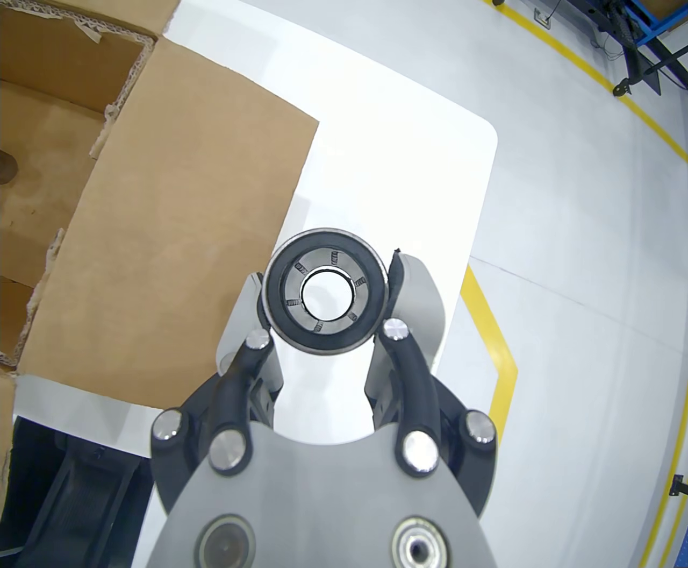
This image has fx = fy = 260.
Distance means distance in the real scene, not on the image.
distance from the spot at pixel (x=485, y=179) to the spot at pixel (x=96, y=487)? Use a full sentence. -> In the real scene, the spot at pixel (x=485, y=179) and the spot at pixel (x=96, y=487) are separated by 99.3 centimetres, point to point.
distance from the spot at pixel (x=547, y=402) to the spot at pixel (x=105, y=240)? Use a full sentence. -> In the real scene, the spot at pixel (x=547, y=402) and the spot at pixel (x=105, y=240) are separated by 151.4 centimetres, point to point.
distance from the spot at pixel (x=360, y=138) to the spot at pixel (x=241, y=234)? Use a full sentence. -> In the real scene, the spot at pixel (x=360, y=138) and the spot at pixel (x=241, y=234) are separated by 26.0 centimetres, point to point.
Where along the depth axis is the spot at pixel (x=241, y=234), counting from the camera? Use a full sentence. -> In camera coordinates, the spot at pixel (x=241, y=234) has a depth of 17.0 centimetres.
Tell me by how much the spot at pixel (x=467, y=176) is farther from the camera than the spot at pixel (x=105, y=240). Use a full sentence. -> The additional distance from the camera to the spot at pixel (x=467, y=176), beyond the spot at pixel (x=105, y=240), is 22.6 centimetres.
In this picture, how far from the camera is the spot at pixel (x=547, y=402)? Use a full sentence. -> The spot at pixel (x=547, y=402) appears at a camera distance of 103.3 centimetres.
